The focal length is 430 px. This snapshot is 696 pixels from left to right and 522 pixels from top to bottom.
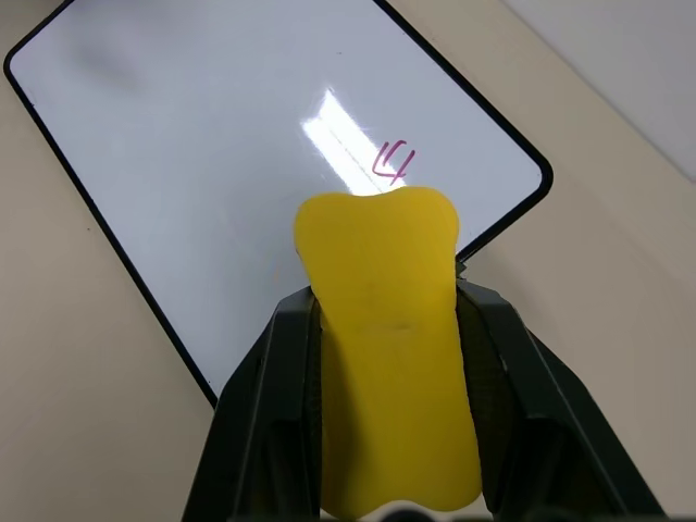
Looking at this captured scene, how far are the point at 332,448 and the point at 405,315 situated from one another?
0.030 m

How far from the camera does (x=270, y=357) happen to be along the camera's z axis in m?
0.070

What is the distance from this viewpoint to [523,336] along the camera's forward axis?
0.239 feet

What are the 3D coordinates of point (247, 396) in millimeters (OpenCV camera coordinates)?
(-14, 21, 65)

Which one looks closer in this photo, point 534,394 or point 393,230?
point 534,394

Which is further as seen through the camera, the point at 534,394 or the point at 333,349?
the point at 333,349

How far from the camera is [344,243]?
0.308 feet

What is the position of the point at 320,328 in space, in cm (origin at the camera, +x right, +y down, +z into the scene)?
(-0.5, 1.4, 8.8)

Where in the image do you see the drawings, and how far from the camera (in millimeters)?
[394,162], 145 millimeters

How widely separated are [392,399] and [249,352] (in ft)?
0.096

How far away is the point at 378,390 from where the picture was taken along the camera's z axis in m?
0.084

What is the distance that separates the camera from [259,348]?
0.247 ft

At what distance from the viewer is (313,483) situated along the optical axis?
0.068 meters

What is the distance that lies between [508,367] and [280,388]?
0.116 ft

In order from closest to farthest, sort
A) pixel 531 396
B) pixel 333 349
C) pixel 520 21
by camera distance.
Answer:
pixel 531 396, pixel 333 349, pixel 520 21

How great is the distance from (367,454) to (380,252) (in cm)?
4.0

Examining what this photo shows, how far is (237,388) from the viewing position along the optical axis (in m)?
0.066

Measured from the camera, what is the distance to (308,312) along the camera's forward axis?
0.083 m
